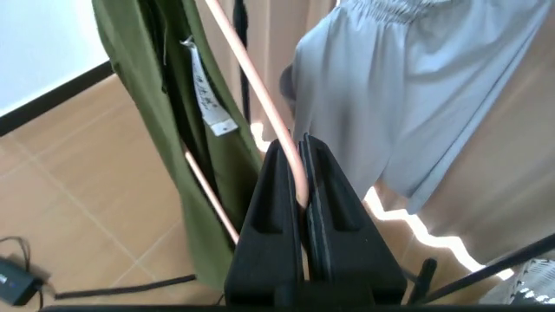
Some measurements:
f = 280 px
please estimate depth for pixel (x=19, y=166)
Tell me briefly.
Close to 129 cm.
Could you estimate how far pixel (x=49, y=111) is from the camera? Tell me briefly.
About 148 cm.
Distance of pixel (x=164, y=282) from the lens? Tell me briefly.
Roughly 101 cm from the viewpoint.
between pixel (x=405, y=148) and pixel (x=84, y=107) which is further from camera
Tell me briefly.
Pixel (x=84, y=107) is more distant.
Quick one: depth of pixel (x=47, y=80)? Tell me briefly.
Around 148 cm.
